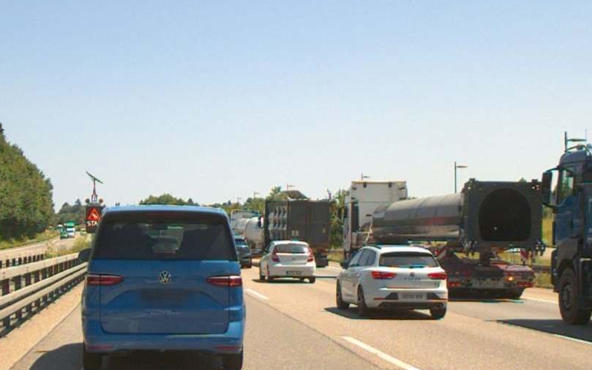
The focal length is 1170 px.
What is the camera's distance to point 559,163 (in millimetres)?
24318

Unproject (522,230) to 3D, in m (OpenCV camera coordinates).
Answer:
(6.35, 1.23, 33.95)

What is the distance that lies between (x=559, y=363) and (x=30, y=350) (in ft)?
22.8

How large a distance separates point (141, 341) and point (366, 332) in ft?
25.6

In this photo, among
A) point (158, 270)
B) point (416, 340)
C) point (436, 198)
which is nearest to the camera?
point (158, 270)

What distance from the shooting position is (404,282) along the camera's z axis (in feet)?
76.8

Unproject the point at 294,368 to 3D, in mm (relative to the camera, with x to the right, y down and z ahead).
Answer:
(-22, 2040, 13649)

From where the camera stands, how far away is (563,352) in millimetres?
16650

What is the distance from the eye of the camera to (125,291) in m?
12.7

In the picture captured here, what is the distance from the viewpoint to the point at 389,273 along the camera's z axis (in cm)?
2348

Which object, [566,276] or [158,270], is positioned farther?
[566,276]

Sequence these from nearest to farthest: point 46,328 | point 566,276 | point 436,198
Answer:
point 46,328 → point 566,276 → point 436,198

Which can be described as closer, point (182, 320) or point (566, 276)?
point (182, 320)

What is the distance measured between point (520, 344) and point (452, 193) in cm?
1825

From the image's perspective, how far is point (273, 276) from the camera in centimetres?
4280

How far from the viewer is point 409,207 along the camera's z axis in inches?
1603

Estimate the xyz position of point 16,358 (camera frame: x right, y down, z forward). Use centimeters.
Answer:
(-355, 211, 1464)

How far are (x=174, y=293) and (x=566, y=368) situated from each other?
16.2 feet

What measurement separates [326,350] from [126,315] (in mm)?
4428

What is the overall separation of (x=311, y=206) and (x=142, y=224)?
54126 millimetres

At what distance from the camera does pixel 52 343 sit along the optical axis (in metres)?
16.9

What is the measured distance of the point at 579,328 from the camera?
2123cm

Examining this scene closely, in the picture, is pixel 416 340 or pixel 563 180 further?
pixel 563 180
